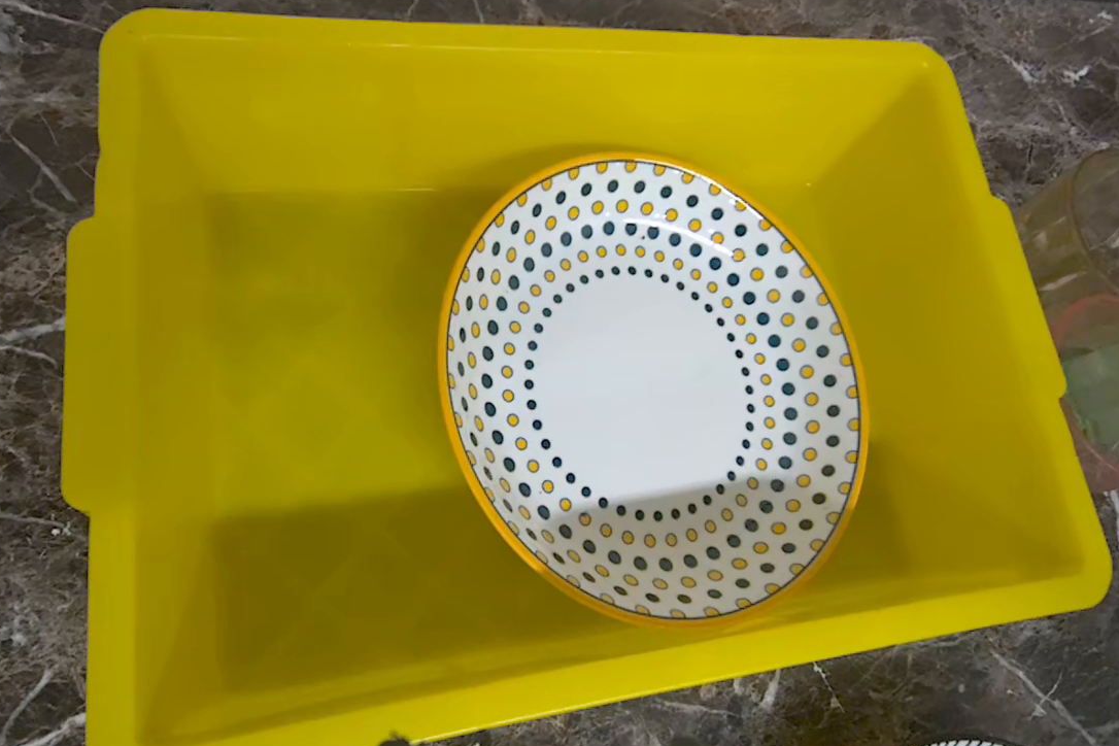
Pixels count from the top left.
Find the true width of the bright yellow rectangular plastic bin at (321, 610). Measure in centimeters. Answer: I'd put it at 23.9 cm.
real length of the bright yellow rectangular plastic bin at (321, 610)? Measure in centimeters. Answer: 37.8 cm end to end.
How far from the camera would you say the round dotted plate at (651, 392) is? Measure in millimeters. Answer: Around 330 mm.
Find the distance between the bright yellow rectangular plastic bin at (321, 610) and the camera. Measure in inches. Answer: Close to 11.6 in.
